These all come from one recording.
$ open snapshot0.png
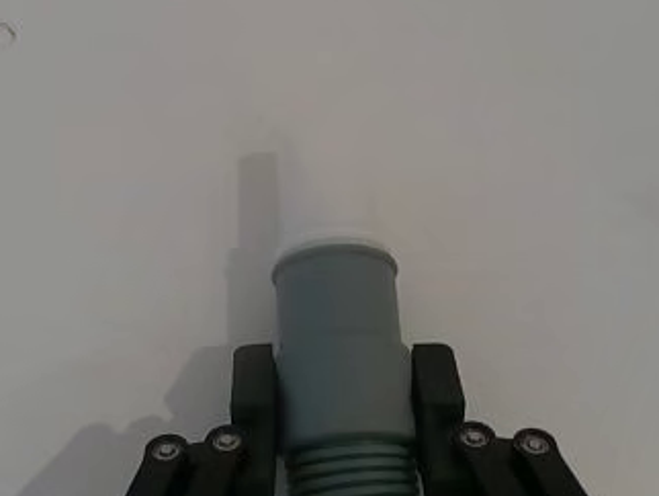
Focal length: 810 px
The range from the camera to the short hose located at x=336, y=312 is seventeen centimetres.
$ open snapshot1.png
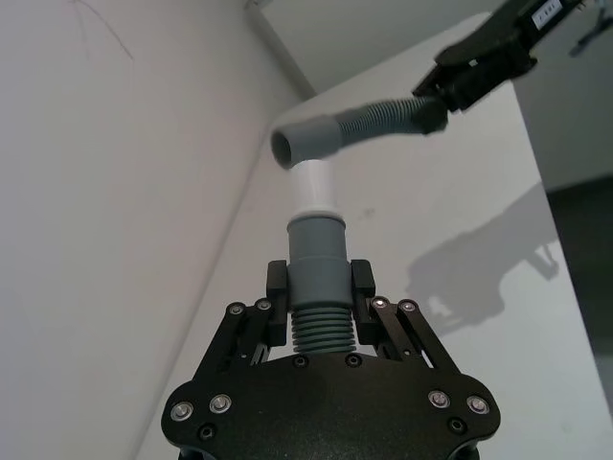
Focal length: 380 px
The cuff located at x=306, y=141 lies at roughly twenty-four centimetres from the camera.
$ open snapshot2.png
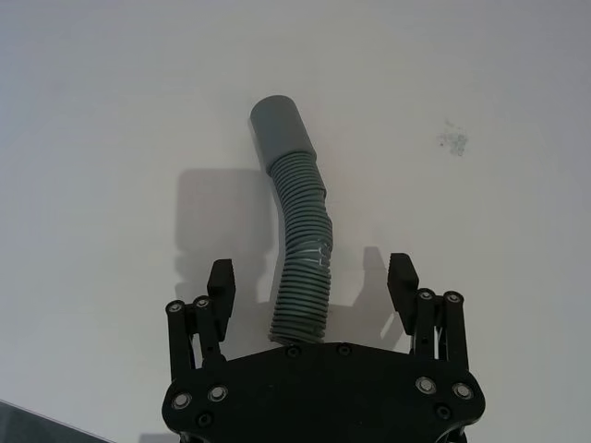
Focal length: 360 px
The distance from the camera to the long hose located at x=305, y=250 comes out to sixteen centimetres.
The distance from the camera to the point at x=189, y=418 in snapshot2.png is ten centimetres.
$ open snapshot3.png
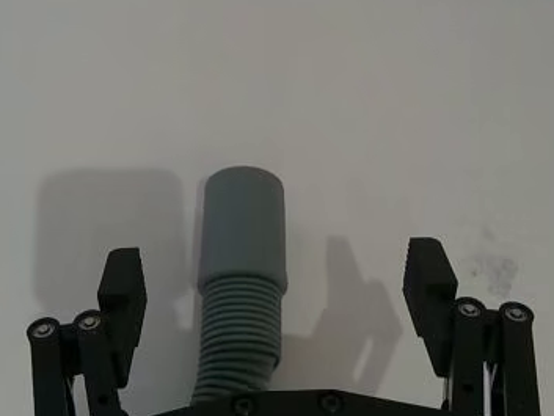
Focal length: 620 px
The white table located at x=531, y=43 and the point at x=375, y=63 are seven centimetres apart.
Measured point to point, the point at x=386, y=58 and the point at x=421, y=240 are ten centimetres apart.
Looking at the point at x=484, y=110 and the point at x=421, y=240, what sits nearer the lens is the point at x=421, y=240.
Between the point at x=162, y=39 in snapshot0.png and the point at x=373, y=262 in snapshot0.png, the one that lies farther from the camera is the point at x=162, y=39 in snapshot0.png.
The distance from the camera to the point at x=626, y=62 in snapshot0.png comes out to twenty-one centimetres.
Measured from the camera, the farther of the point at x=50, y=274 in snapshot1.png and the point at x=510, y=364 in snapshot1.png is the point at x=50, y=274 in snapshot1.png.
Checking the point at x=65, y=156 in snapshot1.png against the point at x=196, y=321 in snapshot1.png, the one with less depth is the point at x=65, y=156 in snapshot1.png.
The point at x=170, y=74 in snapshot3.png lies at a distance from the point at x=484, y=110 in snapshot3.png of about twelve centimetres.
